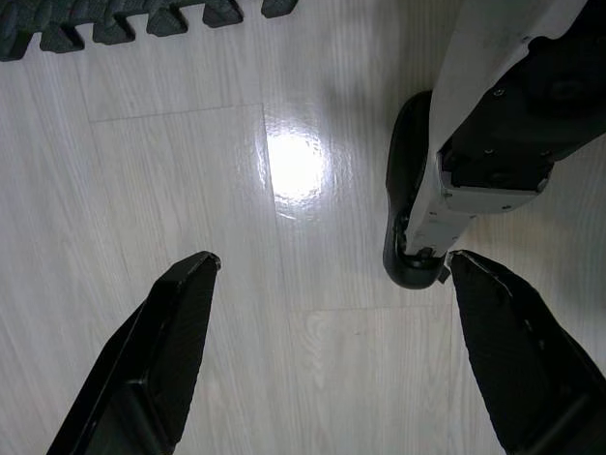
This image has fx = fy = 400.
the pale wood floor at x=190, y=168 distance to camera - 490 millimeters
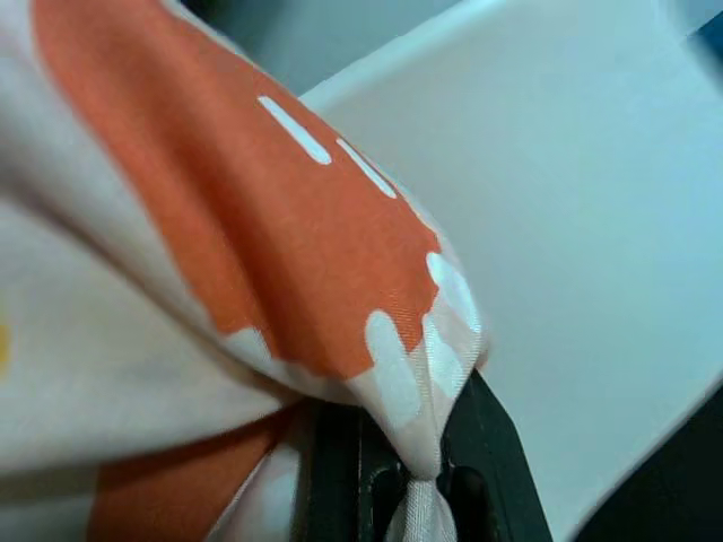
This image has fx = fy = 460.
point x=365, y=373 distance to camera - 62 millimeters
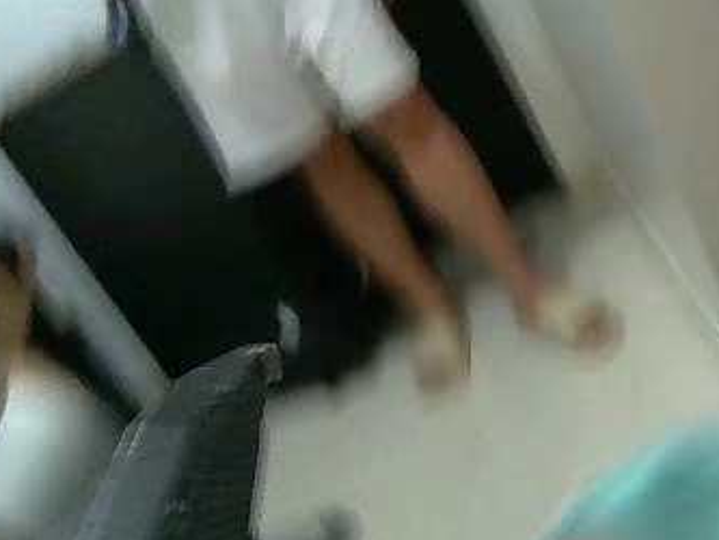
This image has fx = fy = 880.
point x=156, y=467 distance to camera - 82 millimeters
